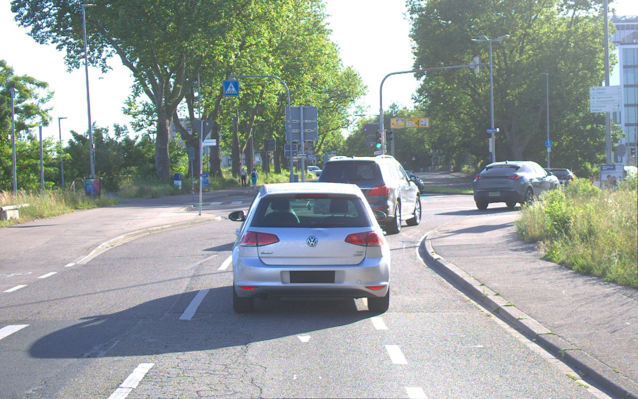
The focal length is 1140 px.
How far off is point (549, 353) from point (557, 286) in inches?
176

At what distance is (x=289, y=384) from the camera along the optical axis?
8.39 metres

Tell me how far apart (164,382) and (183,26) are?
64878 millimetres

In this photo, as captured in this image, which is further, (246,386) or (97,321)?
(97,321)

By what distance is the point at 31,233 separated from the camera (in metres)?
28.4

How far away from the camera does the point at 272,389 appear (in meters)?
8.21

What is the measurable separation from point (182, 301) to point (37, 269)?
22.8ft

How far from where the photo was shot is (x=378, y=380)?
8703mm

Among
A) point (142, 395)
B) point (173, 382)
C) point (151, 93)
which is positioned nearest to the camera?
point (142, 395)

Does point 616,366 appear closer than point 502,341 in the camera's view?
Yes

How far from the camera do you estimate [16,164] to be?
157ft

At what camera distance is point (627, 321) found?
1150 cm

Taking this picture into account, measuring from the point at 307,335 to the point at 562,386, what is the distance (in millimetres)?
3076

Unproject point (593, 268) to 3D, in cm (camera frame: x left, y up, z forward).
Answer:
(-388, -102, 1601)

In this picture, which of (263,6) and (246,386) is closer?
(246,386)

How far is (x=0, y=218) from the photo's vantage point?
32338 mm

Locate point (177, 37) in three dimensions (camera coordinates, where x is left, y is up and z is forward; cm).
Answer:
(859, 971, 7031)

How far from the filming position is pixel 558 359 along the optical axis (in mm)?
9861

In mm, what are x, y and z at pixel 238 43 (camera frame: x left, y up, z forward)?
(4737, 9116, 68767)

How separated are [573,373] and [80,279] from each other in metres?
10.5

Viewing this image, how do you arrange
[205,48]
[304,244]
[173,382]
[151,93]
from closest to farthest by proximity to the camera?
[173,382], [304,244], [205,48], [151,93]

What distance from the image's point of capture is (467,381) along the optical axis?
8.72 m

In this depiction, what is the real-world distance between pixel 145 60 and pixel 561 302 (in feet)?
213
